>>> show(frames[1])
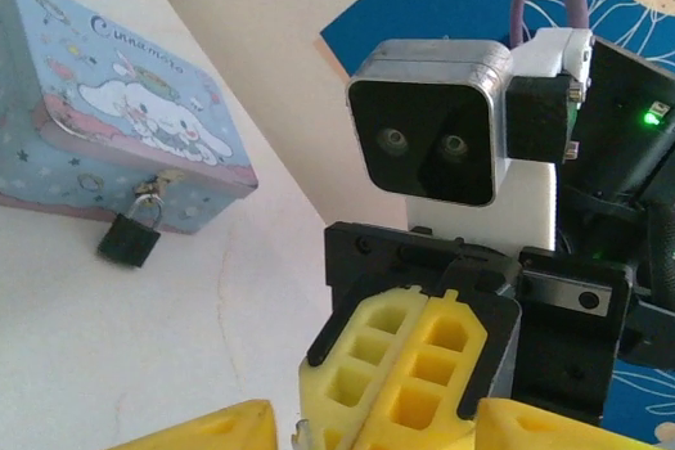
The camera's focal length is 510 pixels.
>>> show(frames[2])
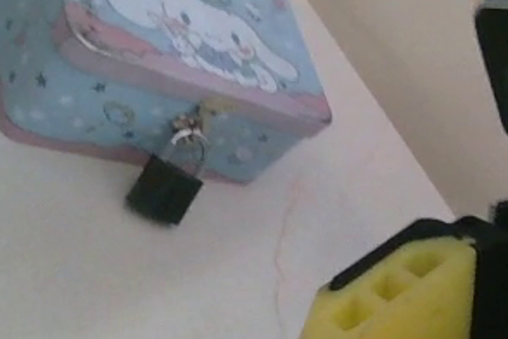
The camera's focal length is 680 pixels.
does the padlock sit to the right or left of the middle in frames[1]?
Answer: left
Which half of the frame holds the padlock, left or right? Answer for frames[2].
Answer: left
